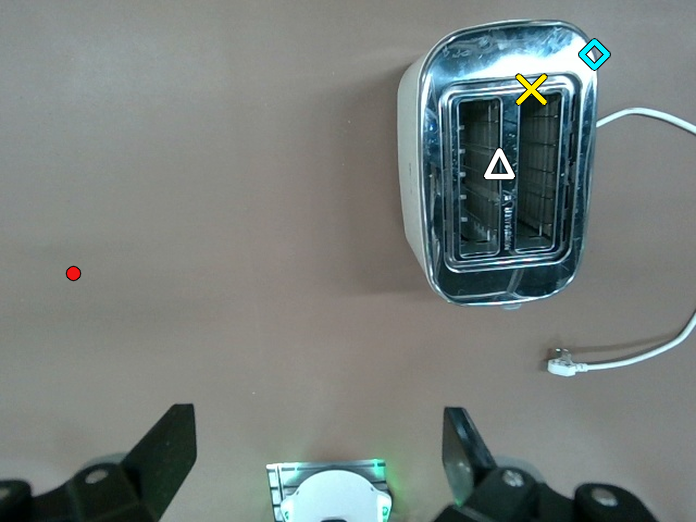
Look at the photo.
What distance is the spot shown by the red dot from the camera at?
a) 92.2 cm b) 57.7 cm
b) 57.7 cm
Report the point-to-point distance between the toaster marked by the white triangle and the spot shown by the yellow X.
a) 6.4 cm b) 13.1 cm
a) 6.4 cm
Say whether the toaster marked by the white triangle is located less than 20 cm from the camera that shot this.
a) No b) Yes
a) No
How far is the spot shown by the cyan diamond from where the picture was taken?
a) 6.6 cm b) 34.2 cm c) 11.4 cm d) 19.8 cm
b) 34.2 cm
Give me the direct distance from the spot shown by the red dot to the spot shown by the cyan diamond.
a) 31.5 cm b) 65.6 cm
b) 65.6 cm
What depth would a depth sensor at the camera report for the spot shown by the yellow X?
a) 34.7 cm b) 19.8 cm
a) 34.7 cm
